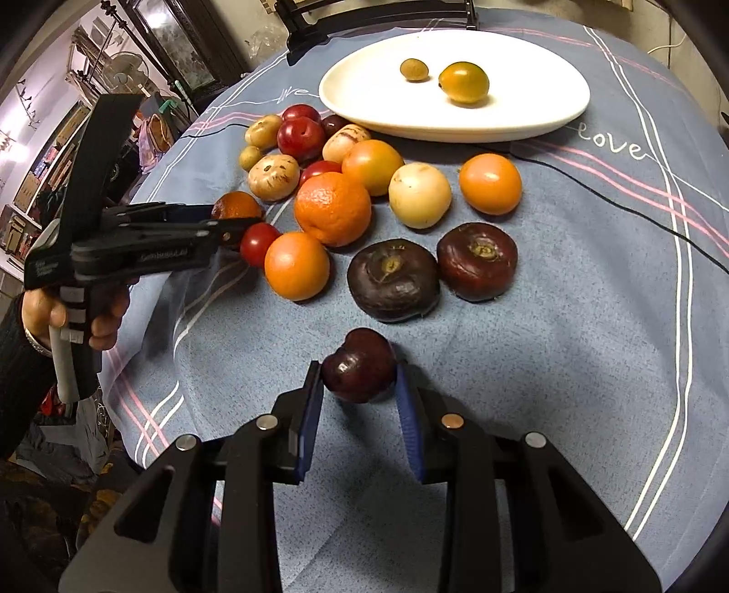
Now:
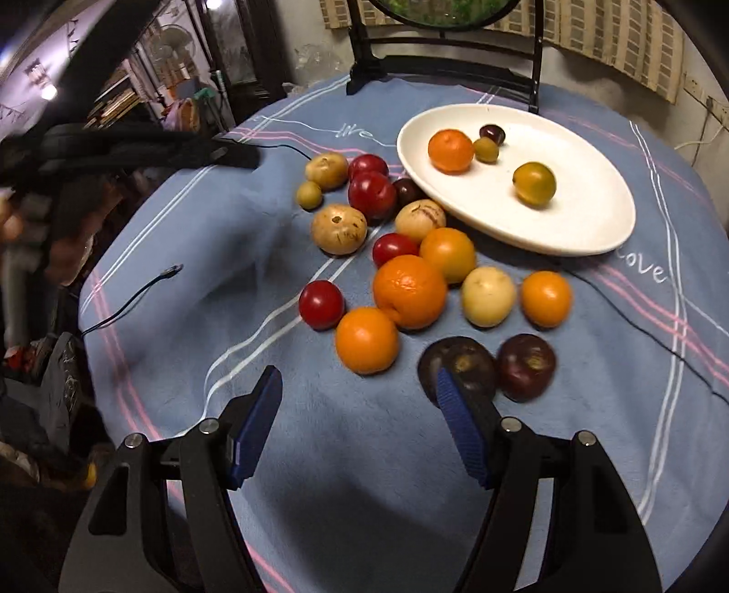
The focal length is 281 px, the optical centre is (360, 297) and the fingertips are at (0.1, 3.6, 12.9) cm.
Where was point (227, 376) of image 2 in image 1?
[183, 332]
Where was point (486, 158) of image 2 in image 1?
[415, 77]
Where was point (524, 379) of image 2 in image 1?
[470, 270]
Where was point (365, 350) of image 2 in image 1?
[289, 273]
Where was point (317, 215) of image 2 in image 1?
[252, 170]
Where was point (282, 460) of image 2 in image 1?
[230, 402]
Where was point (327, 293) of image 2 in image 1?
[264, 233]
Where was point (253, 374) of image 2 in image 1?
[207, 326]
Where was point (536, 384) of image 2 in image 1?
[490, 276]
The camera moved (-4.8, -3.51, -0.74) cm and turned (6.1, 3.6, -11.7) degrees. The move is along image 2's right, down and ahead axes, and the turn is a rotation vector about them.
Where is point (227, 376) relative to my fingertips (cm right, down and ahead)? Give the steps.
Same point in image 1: (183, 332)
Lens distortion: too large to triangulate
Depth: about 16.4 cm
Right of the camera: about -8.8 cm
Down from the camera: about 5.2 cm
Offset = (right, down, depth) - fingertips = (-8.8, 5.2, 16.4) - (0.1, 3.6, 12.9) = (-8.9, 1.6, 3.5) cm
Would closing now pinch that exact spot? no
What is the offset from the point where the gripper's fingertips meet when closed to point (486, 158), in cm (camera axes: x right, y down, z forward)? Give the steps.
Same point in image 1: (415, 77)
Lens distortion: large, but it has little effect on this depth
Without the rotation = (415, 77) rotated by (-6.1, -3.6, 11.7) degrees = (431, 136)
Shift in x = 431 - 486 = -55 px
Pixels from centre = 431 - 360 = 71 px
Depth = (focal length * move right - pixels from centre * move ahead) / shift = (281 * (-4.8) - 71 * (-0.74)) / (-55) = (-1348.8 - (-52.54)) / (-55) = -1296.26 / (-55) = 23.6 cm
Right of the camera: about 12.6 cm
Down from the camera: about -14.0 cm
Offset = (right, down, depth) - fingertips = (12.6, -14.0, 23.6) - (0.1, 3.6, 12.9) = (12.5, -17.6, 10.7) cm
Would closing now pinch that exact spot? no
